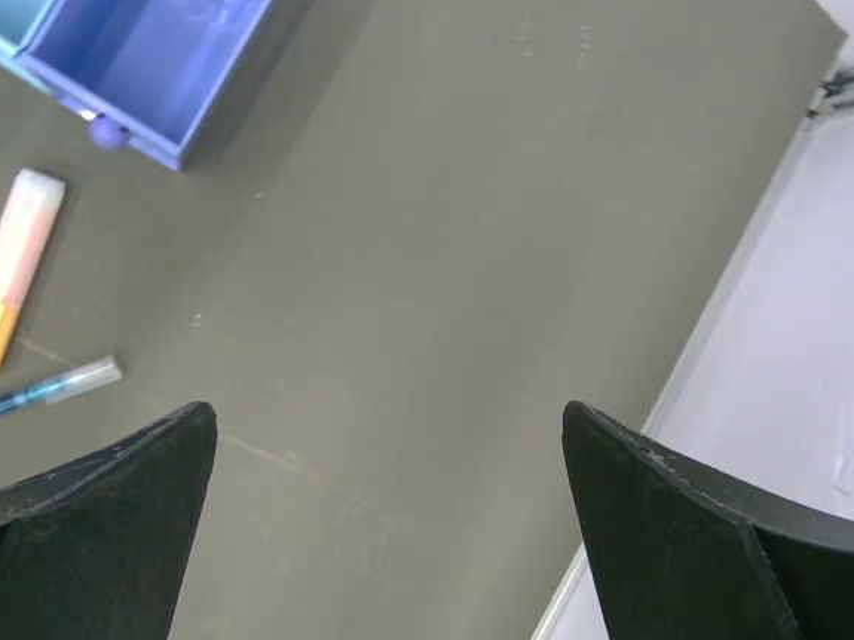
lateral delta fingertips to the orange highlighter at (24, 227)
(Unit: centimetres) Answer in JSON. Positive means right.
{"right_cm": -20.3}

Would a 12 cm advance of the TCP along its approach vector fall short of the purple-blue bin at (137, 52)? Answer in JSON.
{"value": true}

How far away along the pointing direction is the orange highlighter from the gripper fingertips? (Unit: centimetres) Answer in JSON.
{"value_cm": 16.8}

